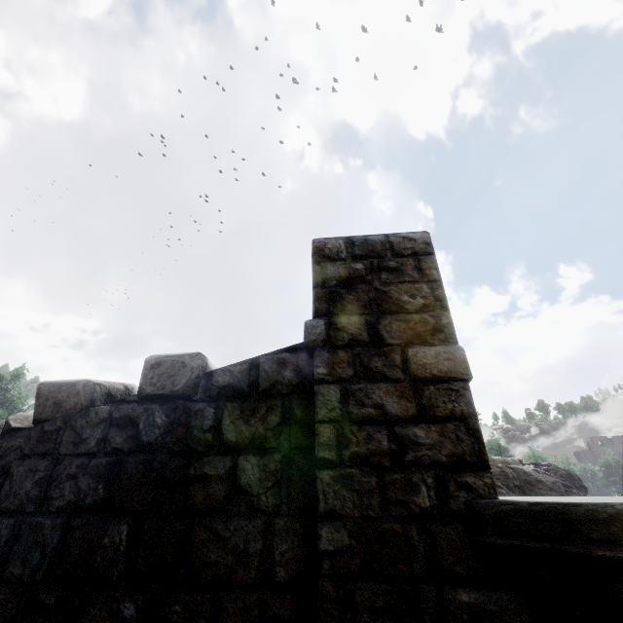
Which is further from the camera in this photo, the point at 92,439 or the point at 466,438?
the point at 92,439

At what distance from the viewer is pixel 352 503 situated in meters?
2.29

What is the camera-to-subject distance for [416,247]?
3.32 metres

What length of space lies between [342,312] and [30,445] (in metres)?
3.36

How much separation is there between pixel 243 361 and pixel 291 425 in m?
0.83

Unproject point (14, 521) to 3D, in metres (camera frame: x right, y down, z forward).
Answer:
(-2.66, 1.88, 2.79)

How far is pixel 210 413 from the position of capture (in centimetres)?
302

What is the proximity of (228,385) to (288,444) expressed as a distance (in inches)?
33.1

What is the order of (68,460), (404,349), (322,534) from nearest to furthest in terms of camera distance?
1. (322,534)
2. (404,349)
3. (68,460)

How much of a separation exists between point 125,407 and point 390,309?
2.84 m

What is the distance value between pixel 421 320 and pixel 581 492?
138 ft

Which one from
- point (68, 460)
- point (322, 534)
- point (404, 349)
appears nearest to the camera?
point (322, 534)

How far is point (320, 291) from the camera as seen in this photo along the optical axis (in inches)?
125

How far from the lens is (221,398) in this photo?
3.08m

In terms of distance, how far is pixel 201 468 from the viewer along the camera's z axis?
2.79 meters

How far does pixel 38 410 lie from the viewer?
3256 mm

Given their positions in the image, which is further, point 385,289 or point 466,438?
point 385,289

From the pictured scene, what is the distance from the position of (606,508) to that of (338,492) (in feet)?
5.04

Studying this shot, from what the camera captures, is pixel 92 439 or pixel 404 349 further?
pixel 92 439

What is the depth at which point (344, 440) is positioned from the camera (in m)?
2.50

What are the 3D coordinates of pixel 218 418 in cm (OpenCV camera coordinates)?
(-89, 102, 299)

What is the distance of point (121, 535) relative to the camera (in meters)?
2.62

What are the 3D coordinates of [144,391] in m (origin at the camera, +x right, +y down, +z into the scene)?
(-1.70, 0.82, 3.18)
